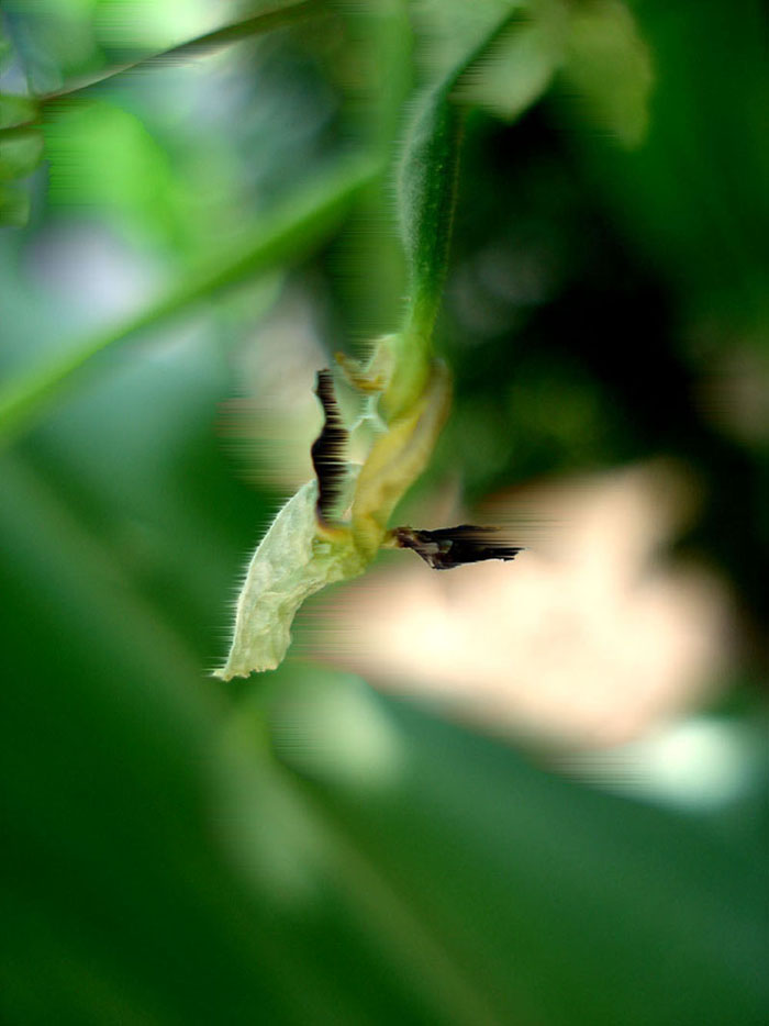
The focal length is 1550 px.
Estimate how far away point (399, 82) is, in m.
0.134
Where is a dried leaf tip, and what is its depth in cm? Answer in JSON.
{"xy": [329, 450], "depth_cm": 10.0}
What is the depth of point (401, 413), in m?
0.104
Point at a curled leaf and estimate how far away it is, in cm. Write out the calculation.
Location: (285, 582)
Opposite edges: (230, 679), (315, 481)
Size in pixels = √((315 - 230)² + (679 - 481)²) = 215 px
True size ≈ 1.4 cm
Distance from the camera = focal length × true size / size in pixels = 1550 × 1.4 / 215 = 10.1 cm
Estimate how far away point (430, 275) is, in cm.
10.3
